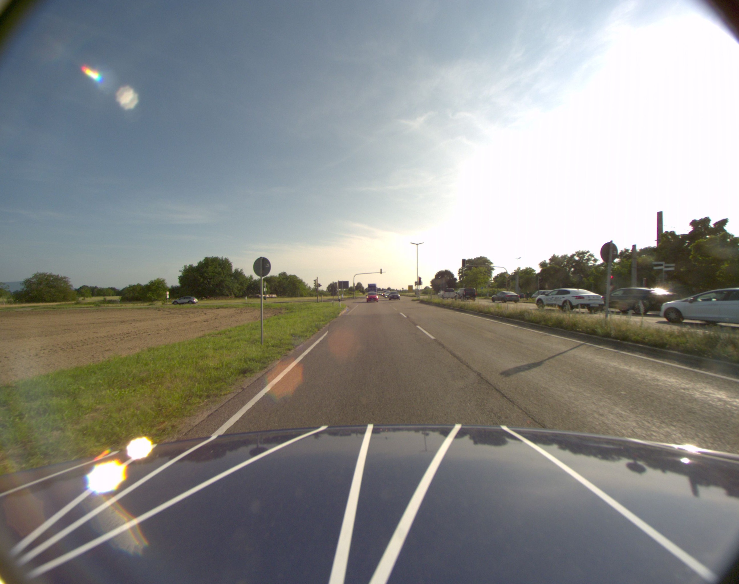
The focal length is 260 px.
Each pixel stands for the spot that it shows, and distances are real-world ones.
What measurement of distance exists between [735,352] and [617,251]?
3.53 meters

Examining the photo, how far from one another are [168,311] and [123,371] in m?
32.4

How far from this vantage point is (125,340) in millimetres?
11919

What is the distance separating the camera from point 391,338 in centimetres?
896

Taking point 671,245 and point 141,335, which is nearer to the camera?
point 141,335

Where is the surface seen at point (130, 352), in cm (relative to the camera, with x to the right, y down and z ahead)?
(-923, 220, 996)

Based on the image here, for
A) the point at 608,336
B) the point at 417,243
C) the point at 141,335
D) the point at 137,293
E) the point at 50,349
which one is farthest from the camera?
the point at 137,293

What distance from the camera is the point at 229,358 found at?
669cm

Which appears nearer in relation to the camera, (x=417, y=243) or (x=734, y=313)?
(x=734, y=313)

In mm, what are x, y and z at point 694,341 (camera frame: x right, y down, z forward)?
(6709, 964, 5387)

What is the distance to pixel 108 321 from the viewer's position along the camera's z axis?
71.5 feet

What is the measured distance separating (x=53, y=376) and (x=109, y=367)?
60.3 inches

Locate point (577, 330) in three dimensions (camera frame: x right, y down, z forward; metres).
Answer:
(6.12, 1.04, 7.68)

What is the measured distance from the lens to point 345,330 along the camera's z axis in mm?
11293

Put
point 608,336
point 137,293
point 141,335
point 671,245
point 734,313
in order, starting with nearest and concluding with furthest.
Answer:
point 608,336 < point 734,313 < point 141,335 < point 671,245 < point 137,293

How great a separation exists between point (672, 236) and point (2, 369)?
44.6 m

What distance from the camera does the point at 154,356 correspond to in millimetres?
8024

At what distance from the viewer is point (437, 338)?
849cm

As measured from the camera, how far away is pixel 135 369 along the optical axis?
6.26 m

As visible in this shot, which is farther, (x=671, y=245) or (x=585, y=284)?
(x=585, y=284)

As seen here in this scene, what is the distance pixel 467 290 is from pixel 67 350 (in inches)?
1356

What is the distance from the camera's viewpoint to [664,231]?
25881mm

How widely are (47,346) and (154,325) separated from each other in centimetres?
667
